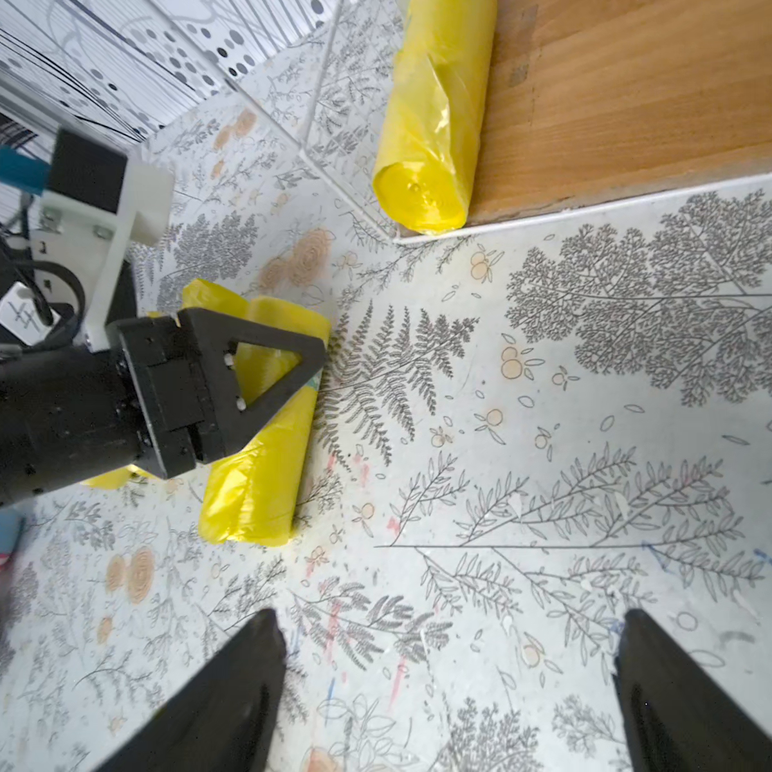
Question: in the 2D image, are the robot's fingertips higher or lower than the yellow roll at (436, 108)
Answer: lower

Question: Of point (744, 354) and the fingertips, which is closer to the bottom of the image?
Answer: the fingertips

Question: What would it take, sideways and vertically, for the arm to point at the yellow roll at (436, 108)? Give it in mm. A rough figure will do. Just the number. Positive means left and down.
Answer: (+8, -106)

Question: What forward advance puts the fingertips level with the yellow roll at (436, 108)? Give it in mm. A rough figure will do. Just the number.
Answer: 175

